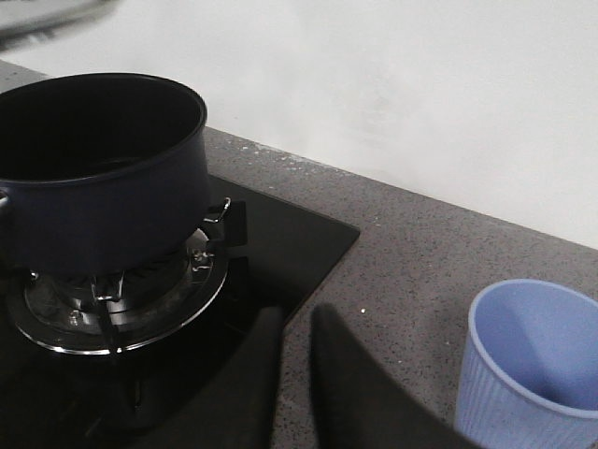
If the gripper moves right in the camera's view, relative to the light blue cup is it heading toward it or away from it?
Toward it.
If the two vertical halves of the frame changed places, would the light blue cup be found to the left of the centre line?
Yes.
